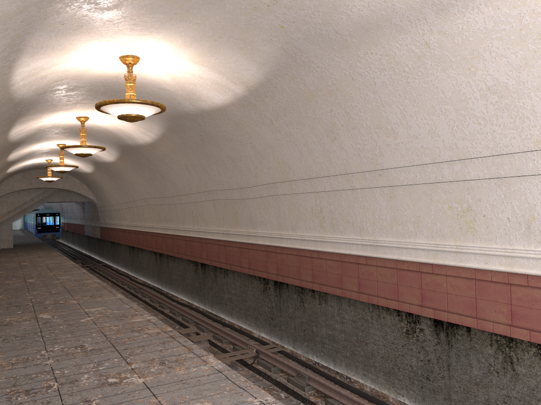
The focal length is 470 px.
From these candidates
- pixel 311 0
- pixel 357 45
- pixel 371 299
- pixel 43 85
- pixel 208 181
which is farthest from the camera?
pixel 208 181

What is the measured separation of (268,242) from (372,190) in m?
3.27

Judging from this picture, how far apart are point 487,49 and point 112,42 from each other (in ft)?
15.0

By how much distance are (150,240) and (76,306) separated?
816 cm

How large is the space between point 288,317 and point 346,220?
2.75m

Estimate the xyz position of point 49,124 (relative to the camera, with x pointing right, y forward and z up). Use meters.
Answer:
(-5.36, 11.39, 1.89)

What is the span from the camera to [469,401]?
214 inches

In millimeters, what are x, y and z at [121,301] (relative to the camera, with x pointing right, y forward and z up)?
(-2856, 8999, -1913)

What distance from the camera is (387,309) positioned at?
6578 mm

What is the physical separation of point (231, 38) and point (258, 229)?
4.55m

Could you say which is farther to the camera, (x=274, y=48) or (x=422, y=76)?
(x=274, y=48)

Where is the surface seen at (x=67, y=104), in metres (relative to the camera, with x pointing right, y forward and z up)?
(-4.12, 9.53, 1.99)

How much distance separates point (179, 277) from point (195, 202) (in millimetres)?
3118

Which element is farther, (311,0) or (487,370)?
(487,370)

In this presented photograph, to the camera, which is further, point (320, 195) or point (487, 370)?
point (320, 195)

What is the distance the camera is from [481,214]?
5084mm

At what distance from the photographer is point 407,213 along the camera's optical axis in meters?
6.02

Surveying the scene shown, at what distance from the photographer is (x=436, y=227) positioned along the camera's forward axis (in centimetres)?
564

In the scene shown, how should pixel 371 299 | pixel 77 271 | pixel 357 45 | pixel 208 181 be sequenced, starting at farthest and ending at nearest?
pixel 77 271, pixel 208 181, pixel 371 299, pixel 357 45

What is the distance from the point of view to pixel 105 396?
4410mm

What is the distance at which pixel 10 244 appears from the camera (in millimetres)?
25030

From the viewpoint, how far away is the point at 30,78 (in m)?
6.54

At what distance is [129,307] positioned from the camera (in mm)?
8431
